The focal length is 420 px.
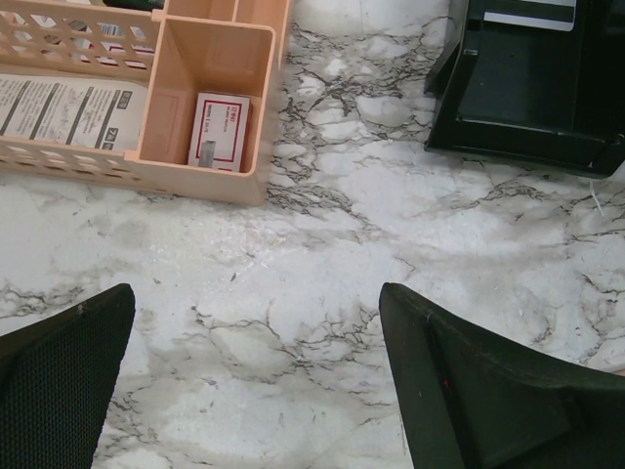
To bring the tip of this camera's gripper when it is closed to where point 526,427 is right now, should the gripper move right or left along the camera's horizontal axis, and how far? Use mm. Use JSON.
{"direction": "right", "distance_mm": 53}

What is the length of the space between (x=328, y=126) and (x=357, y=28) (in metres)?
0.080

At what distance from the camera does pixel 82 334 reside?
103 mm

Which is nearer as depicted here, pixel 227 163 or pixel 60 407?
pixel 60 407

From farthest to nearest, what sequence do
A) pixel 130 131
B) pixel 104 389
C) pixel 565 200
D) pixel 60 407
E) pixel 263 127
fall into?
pixel 565 200 > pixel 130 131 > pixel 263 127 > pixel 104 389 > pixel 60 407

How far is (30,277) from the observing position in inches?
11.49

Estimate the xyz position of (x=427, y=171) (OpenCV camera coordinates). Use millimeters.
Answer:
(82, -45, 314)

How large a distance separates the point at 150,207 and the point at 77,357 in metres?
0.216

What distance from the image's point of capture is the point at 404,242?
30.8cm

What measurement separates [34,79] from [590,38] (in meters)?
0.403

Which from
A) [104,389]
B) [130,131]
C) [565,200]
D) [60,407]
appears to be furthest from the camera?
[565,200]

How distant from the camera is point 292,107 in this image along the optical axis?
0.315 m

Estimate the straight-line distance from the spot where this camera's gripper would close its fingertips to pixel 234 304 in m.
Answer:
0.156

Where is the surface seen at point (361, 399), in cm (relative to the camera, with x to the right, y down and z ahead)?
(3.3, 11.4, 29.4)

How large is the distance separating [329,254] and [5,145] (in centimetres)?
21.2

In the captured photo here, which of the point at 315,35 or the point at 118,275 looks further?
the point at 315,35

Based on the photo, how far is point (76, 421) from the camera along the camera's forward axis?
99 millimetres

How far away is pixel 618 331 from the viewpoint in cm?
30.8

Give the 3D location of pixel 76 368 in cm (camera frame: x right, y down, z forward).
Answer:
(-5.9, 3.3, 10.0)

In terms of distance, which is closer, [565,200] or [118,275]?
[118,275]

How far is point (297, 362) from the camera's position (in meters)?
0.294

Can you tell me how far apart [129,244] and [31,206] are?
81mm

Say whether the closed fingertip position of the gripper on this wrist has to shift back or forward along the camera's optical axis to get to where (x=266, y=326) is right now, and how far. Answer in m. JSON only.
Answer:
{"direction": "forward", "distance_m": 0.149}

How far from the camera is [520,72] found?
12.69 inches

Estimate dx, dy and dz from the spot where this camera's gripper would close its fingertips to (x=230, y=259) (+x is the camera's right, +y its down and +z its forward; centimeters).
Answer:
(-3.9, -0.2, 15.3)

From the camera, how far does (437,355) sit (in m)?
0.102

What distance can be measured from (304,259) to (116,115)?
0.167 m
